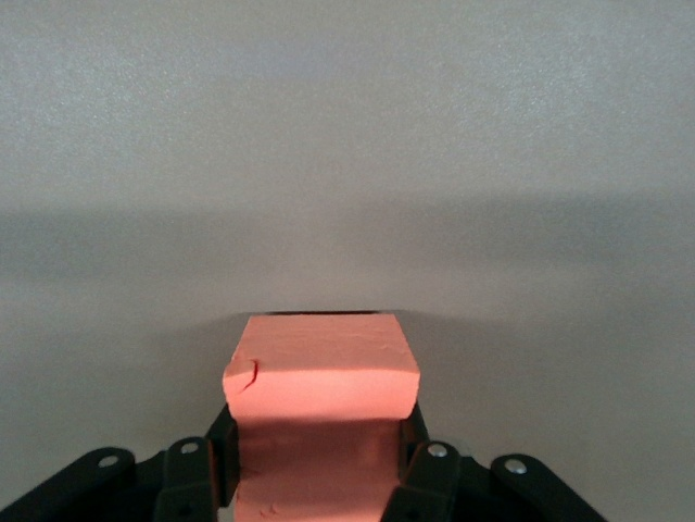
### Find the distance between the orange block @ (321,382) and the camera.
It's 13.2 centimetres away.

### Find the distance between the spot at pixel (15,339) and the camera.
It's 18.9 centimetres away.

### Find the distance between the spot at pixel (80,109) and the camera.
It's 16.8 centimetres away.

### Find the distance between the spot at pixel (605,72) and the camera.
It's 17.5 centimetres away.

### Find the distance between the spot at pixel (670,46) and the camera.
It's 17.4 centimetres away.

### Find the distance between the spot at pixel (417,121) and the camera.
It's 17.6 centimetres away.

